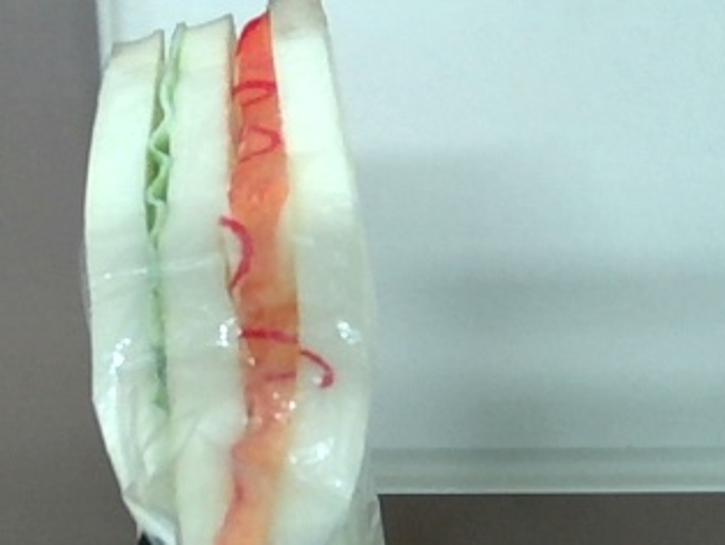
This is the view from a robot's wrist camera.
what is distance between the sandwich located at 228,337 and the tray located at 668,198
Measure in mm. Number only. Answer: 328
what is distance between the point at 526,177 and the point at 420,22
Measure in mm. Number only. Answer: 84
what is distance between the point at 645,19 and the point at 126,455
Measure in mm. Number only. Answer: 339
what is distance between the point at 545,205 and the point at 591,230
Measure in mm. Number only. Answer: 25
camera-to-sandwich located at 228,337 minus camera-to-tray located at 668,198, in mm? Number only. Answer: -285
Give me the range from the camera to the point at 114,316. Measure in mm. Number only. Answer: 132
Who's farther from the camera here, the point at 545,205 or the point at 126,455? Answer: point at 545,205
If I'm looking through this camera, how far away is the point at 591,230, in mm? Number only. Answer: 418
